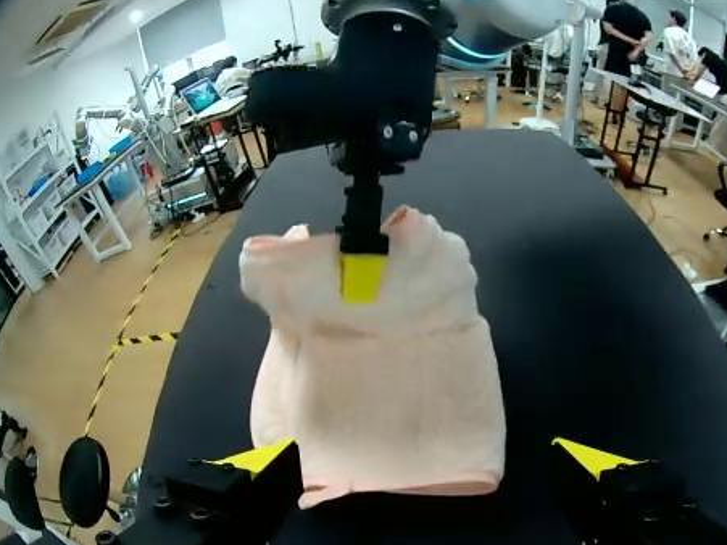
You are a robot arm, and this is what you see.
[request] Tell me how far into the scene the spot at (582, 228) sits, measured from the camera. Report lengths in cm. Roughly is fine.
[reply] 41 centimeters
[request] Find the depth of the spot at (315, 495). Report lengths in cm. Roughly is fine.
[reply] 20 centimeters
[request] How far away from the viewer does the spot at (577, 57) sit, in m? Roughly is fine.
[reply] 1.65 meters
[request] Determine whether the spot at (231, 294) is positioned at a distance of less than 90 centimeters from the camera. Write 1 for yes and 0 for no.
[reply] 1
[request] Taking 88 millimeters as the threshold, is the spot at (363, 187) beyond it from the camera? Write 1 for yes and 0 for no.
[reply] 1
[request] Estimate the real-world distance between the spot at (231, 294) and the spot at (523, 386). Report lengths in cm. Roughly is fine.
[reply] 36 centimeters
